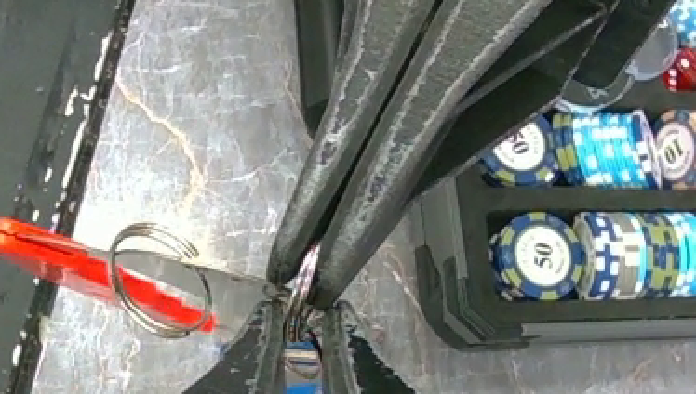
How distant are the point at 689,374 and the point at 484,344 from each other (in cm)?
14.2

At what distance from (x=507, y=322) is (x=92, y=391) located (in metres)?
0.179

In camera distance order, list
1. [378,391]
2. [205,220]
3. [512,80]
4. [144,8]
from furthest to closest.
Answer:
[144,8] → [205,220] → [512,80] → [378,391]

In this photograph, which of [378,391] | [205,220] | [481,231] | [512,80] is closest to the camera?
[378,391]

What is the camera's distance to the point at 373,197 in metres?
0.128

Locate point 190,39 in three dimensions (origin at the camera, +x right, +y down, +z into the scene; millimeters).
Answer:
(-79, -79, 404)

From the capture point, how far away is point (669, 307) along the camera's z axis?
367 mm

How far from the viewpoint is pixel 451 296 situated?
1.131 ft

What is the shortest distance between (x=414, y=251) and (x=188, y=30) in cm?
15.8

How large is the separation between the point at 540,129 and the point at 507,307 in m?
0.086

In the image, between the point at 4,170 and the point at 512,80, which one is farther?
the point at 4,170

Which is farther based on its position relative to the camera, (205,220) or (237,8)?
(237,8)

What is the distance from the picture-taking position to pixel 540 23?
0.497 ft

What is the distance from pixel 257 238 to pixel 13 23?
0.509 feet

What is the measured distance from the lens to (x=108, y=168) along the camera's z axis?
14.62 inches

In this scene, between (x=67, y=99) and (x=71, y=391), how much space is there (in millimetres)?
136

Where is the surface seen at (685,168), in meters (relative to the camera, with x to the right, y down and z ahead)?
(0.160, -0.013, 0.389)

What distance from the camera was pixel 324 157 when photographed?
12.9 centimetres

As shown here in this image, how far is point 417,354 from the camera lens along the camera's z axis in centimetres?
38.3

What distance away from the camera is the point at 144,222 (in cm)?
36.8

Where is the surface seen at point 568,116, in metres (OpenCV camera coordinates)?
(0.102, -0.037, 0.380)

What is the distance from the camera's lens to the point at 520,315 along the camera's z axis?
0.343m

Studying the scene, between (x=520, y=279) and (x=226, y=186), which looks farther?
(x=226, y=186)
